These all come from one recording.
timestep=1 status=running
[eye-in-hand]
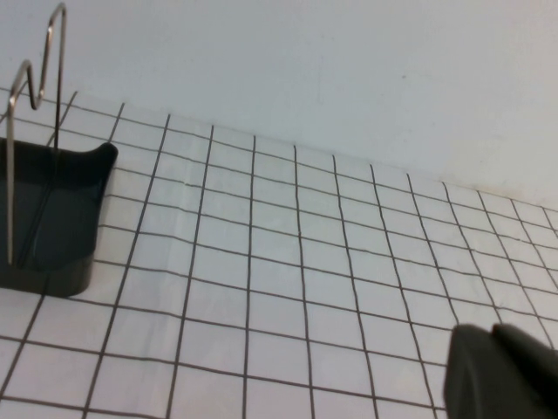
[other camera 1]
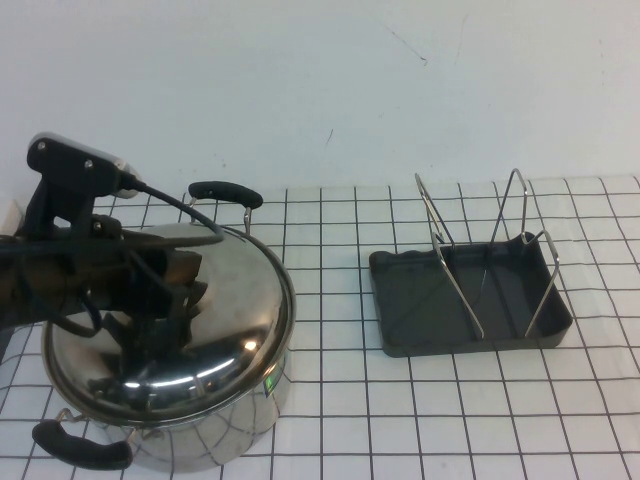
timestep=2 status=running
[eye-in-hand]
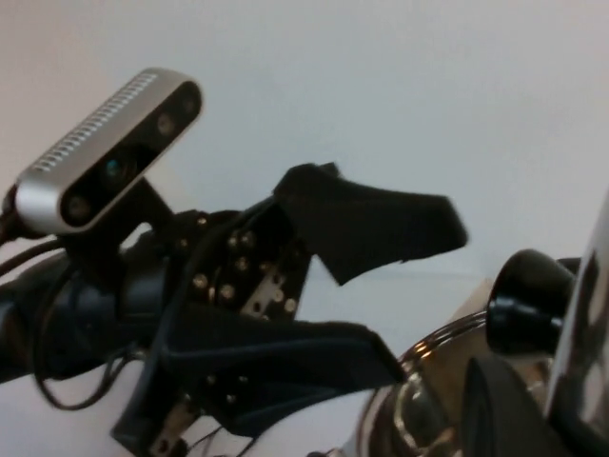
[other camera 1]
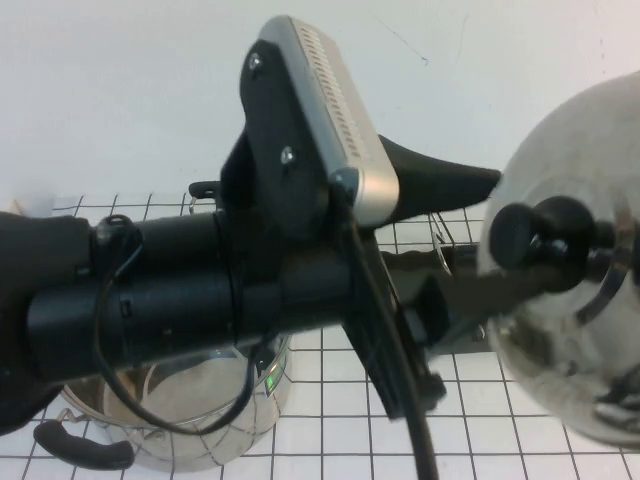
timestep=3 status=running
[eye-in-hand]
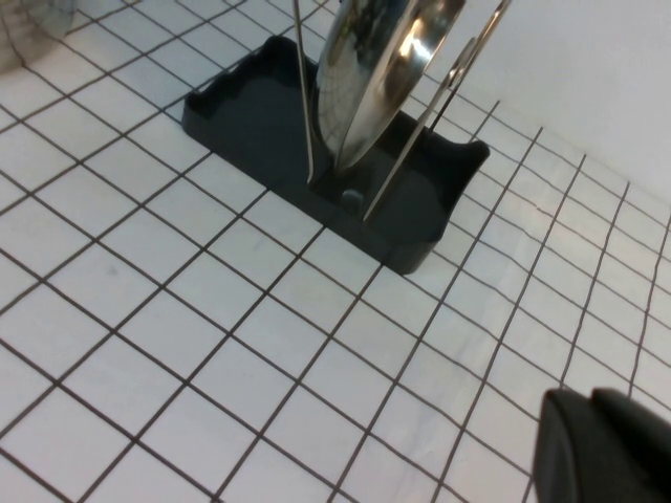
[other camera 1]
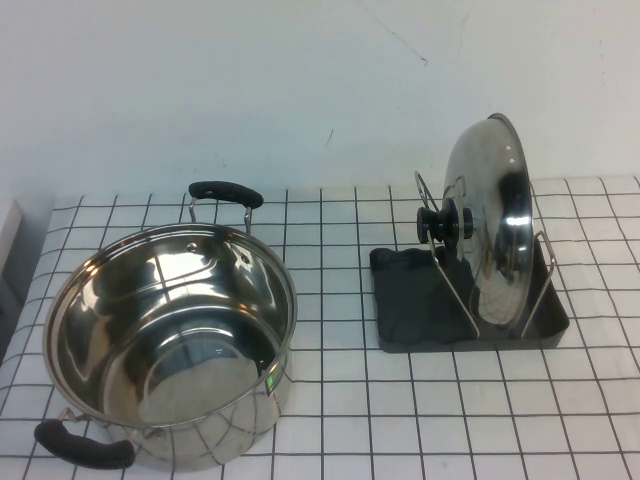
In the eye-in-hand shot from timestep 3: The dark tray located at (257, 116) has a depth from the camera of 50 centimetres.
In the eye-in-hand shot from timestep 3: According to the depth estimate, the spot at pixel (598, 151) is 61 centimetres from the camera.
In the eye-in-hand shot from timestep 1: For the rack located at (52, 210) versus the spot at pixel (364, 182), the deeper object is the spot at pixel (364, 182).
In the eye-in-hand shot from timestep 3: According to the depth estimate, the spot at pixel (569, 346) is 46 centimetres from the camera.
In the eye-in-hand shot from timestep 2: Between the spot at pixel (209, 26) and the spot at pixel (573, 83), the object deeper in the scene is the spot at pixel (209, 26).
